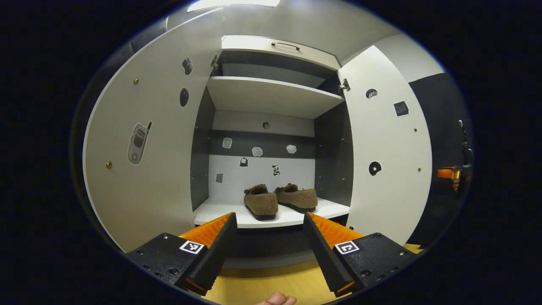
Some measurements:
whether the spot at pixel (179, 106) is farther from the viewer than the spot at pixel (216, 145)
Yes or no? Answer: No.
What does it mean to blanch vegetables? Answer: Boil briefly, then cool in ice water
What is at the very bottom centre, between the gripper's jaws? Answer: It looks like part of a person's hand, with the fingertips showing.
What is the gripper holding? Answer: The gripper isn't holding anything.
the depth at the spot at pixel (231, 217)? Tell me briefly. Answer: The camera sees the spot at pixel (231, 217) at a depth of 138 mm.
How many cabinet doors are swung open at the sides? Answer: Two cabinet doors are swung open, one on each side.
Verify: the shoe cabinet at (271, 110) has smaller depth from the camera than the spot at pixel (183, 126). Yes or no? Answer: No.
